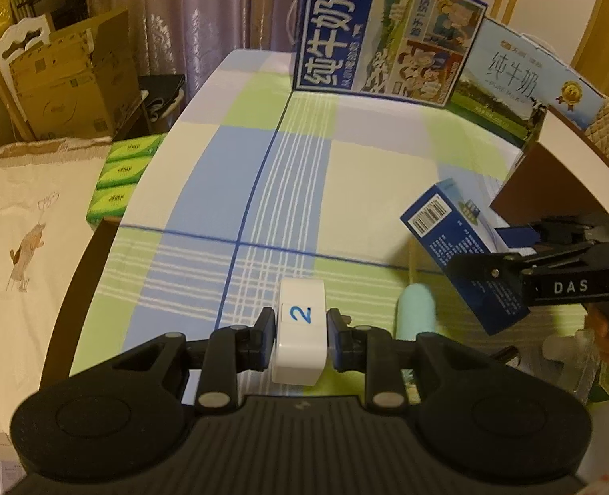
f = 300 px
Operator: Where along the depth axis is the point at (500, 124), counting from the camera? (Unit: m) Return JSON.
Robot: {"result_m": 0.425}
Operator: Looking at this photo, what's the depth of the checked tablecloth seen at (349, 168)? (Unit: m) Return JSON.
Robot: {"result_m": 0.335}
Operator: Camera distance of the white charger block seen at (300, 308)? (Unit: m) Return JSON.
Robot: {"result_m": 0.145}
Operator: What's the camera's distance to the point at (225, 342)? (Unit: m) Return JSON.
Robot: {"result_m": 0.093}
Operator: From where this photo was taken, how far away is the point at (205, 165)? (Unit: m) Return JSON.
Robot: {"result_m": 0.313}
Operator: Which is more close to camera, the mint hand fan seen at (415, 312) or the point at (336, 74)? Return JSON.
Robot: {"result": "mint hand fan seen at (415, 312)"}
